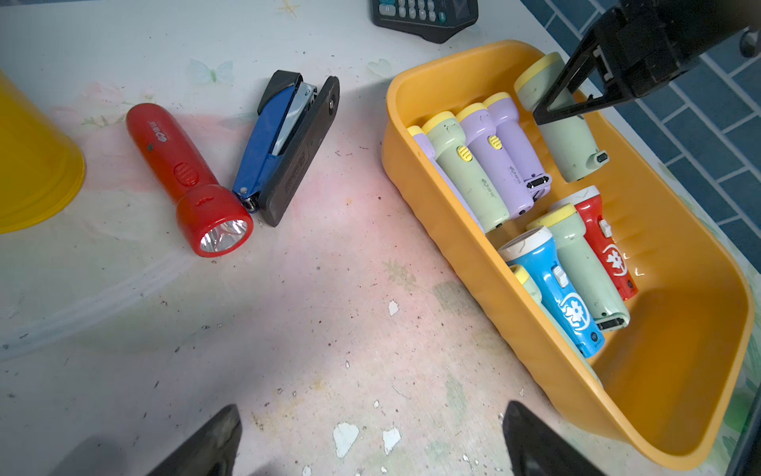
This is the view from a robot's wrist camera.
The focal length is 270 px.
Should you shift left or right to be lined up with the blue-and-black stapler? Answer in a sentence. -> Pretty sure it's left.
Estimate the gripper-frame move that brings the fingertips to the pale green flashlight. Answer in a sentence. -> That's 207 mm right, 58 mm up and 233 mm forward.
Project the fingertip-to-yellow storage box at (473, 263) vector onto the approach axis: how long is it? Tell me briefly. -> About 141 mm, forward only.
In the end effector's frame, what's the up/down move from the current aim to the blue-and-black stapler? Tell me briefly. -> Roughly 62 mm up.
For the yellow storage box, what's the left/right correction for the gripper? Tell me briefly. -> Close to 89 mm right.
would 90 mm of forward travel leave the gripper short of the blue-and-black stapler
Yes or no? -> Yes
